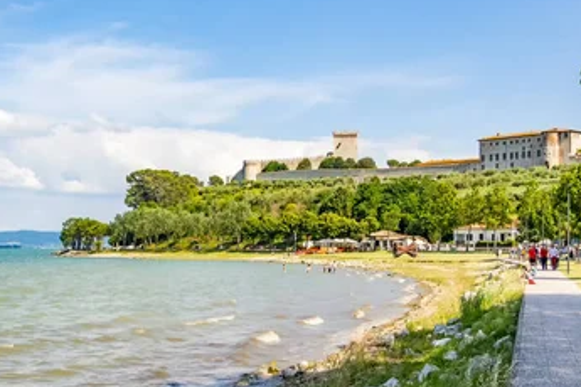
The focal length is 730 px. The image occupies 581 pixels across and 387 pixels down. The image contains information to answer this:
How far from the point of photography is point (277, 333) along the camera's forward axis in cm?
2439

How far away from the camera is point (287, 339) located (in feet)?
77.0

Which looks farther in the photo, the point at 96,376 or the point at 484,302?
the point at 484,302

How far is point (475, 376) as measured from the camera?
33.9ft

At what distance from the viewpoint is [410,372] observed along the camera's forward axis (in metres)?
14.0

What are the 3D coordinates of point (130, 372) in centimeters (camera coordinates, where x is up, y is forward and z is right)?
(-428, 1761, -380)

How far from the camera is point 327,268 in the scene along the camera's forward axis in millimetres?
69507

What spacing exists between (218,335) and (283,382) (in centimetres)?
885

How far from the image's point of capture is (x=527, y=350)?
11.7 meters

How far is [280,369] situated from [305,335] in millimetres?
6361

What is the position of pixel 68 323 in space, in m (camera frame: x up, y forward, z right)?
(-4.88, 27.74, -8.26)

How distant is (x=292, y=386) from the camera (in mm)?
14981

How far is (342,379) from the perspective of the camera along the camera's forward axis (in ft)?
46.1

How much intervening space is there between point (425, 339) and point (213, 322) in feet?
38.2

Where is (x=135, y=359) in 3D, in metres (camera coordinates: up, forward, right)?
(-4.41, 19.60, -4.09)

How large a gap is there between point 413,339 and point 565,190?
153ft

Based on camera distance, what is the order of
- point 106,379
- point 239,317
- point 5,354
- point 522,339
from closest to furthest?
point 522,339
point 106,379
point 5,354
point 239,317

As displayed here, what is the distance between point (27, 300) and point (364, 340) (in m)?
24.6

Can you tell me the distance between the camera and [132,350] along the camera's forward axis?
21034 mm

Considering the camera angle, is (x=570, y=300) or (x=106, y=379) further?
(x=570, y=300)

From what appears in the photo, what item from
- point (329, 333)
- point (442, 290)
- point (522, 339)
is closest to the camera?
point (522, 339)

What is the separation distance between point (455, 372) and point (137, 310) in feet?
77.1

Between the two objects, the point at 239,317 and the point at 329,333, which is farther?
the point at 239,317
